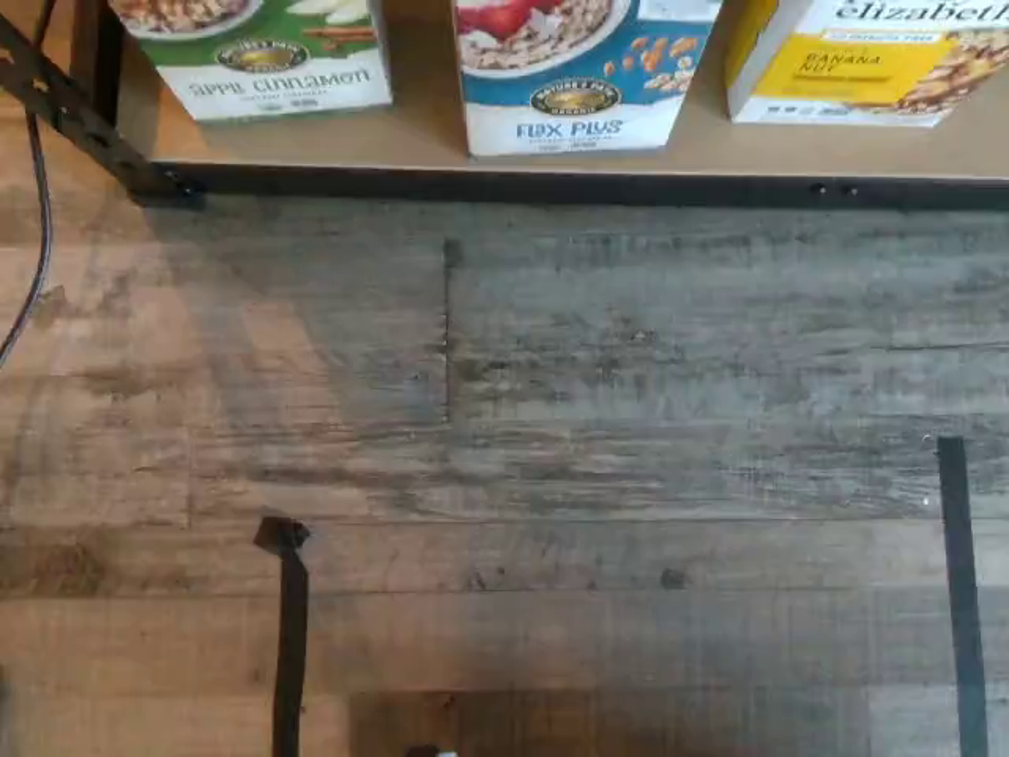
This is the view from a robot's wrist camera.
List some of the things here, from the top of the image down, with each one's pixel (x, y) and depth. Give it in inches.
- green and white oatmeal box: [219, 59], 20.4 in
- yellow and white cereal box: [841, 62], 20.3 in
- blue and white oatmeal box: [539, 76], 19.6 in
- shelf with black frame: [413, 147], 23.8 in
- black tape strip: [282, 536], 25.9 in
- black tape strip: [967, 633], 25.7 in

